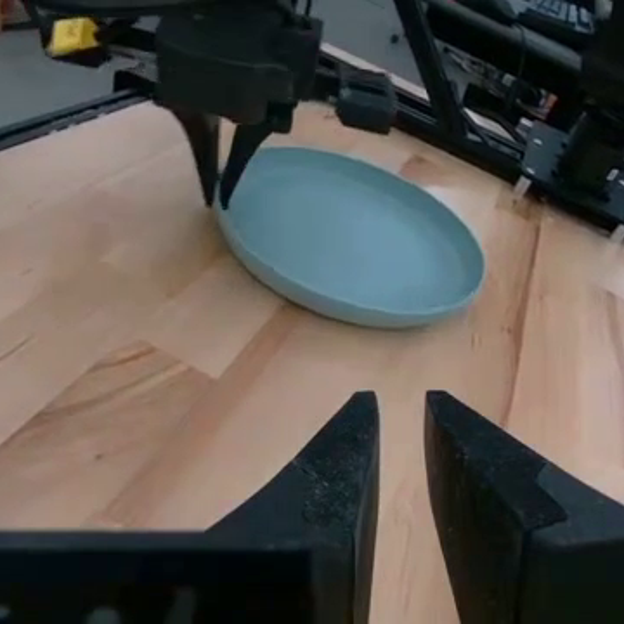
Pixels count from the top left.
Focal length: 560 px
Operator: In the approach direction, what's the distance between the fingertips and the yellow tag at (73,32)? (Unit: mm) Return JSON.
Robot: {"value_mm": 204}
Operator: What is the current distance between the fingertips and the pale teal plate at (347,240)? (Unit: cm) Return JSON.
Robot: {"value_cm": 28}
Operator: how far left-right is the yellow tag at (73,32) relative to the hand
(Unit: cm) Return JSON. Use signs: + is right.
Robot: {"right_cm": -15}
